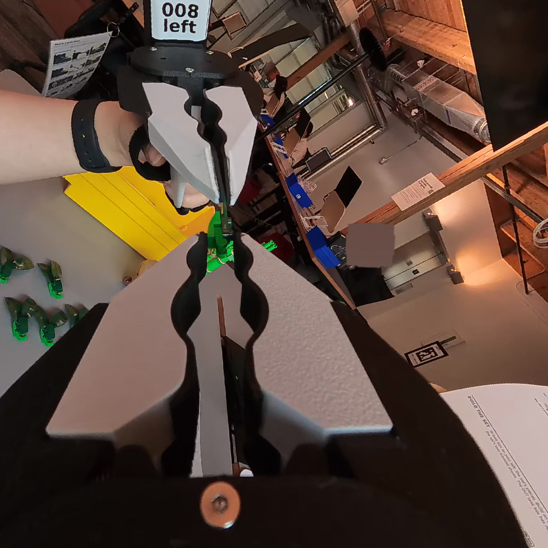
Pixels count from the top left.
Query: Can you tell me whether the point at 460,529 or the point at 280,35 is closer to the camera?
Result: The point at 460,529
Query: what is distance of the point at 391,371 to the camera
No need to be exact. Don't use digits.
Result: Eight centimetres
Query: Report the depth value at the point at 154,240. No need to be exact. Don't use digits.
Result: Fifty-nine centimetres
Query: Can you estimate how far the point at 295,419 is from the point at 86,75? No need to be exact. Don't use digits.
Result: Two hundred four centimetres
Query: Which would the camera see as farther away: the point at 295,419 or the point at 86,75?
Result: The point at 86,75
